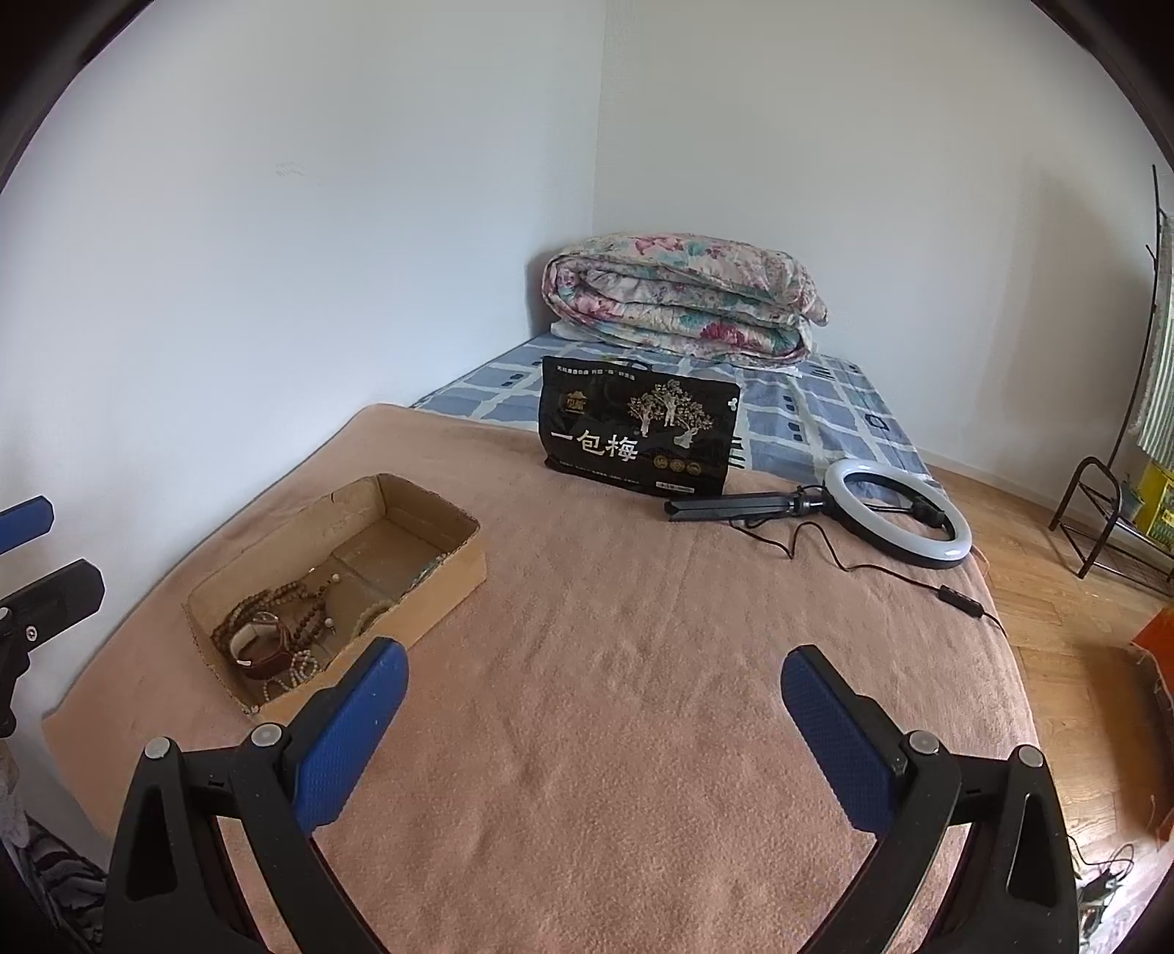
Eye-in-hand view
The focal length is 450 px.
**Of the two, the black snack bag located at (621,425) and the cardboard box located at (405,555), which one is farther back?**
The black snack bag.

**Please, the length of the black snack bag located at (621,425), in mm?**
Approximately 236 mm.

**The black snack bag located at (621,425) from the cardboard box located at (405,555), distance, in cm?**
Approximately 28.4 cm.

